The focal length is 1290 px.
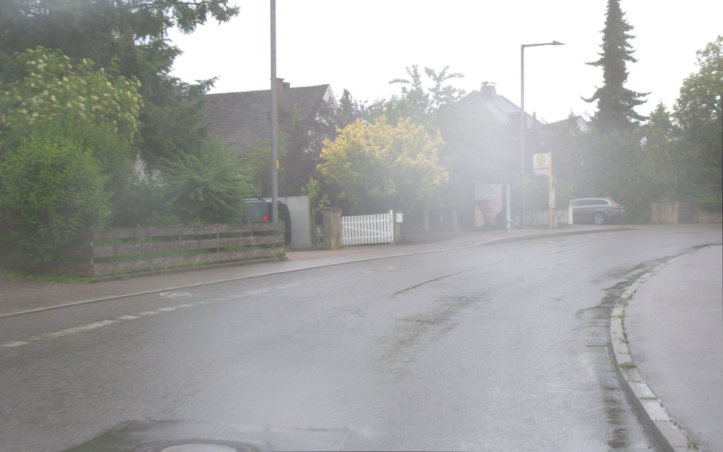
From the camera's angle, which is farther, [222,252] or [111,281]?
[222,252]

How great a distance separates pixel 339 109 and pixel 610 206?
1837cm

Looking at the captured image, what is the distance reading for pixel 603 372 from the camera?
476 inches

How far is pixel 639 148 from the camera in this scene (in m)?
73.9

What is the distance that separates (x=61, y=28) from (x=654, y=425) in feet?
81.7

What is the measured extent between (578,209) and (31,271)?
43319 millimetres

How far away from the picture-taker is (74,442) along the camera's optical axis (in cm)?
798

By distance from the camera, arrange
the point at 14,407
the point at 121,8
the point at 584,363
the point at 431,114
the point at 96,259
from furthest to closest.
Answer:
the point at 431,114 → the point at 121,8 → the point at 96,259 → the point at 584,363 → the point at 14,407

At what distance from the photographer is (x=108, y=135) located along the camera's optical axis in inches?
972

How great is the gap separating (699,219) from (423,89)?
1210 inches

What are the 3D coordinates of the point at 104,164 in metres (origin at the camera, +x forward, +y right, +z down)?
(22.59, -4.47, -0.99)

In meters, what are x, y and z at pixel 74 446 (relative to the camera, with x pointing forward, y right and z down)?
(7.73, -1.71, 1.34)

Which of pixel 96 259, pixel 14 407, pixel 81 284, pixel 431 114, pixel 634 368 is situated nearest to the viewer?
pixel 14 407

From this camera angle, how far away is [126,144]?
2462 cm

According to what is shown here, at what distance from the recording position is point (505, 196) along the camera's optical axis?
5172 cm

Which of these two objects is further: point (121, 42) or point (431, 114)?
point (431, 114)

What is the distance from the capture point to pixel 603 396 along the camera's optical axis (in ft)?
34.1

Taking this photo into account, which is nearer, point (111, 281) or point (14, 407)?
point (14, 407)

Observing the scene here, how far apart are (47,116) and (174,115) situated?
4.71m

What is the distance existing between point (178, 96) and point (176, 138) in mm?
1609

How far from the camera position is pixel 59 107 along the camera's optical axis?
25.2 metres

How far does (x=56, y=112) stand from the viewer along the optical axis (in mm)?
25342

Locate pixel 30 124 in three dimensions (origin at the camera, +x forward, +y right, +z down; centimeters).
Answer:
(2471, -630, -183)
